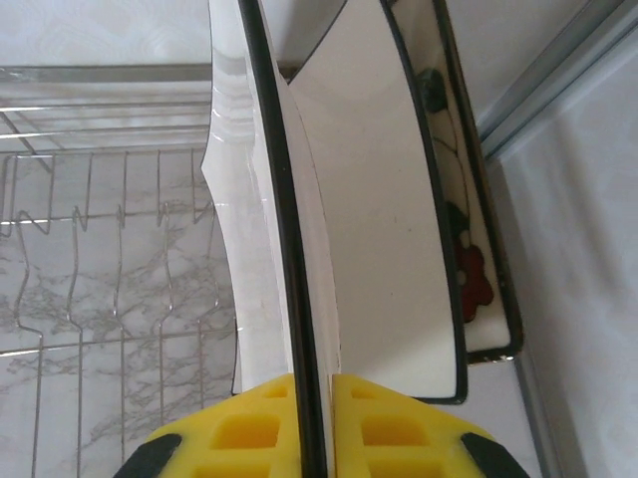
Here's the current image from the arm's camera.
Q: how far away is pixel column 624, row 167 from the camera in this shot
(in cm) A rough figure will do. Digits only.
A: 31
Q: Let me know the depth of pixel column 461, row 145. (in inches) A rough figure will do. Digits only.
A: 7
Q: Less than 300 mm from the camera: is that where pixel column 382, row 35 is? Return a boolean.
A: True
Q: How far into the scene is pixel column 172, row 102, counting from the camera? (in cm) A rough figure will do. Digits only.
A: 33
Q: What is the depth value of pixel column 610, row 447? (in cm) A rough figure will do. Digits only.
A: 34
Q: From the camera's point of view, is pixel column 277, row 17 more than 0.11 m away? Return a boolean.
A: True
